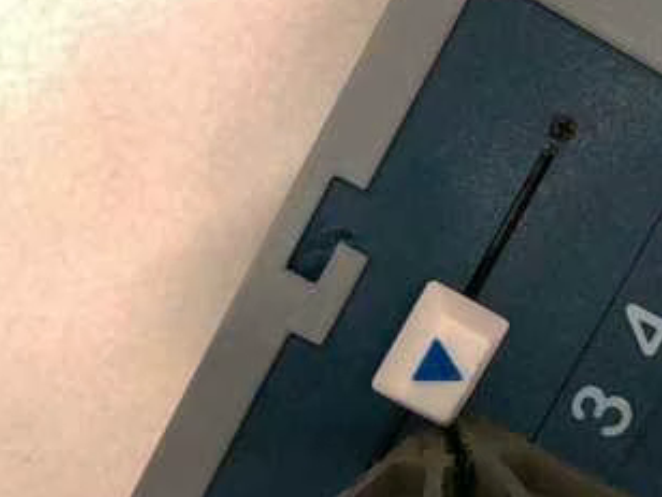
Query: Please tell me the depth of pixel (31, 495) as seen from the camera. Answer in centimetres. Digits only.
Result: 24.3
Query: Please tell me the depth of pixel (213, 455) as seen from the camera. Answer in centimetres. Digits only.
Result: 14.9
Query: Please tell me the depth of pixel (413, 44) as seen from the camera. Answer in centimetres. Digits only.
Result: 14.3
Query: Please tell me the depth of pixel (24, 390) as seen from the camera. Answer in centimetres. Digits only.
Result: 24.0
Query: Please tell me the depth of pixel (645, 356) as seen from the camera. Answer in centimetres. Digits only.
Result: 14.6
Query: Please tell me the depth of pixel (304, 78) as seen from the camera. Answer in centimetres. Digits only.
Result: 23.1
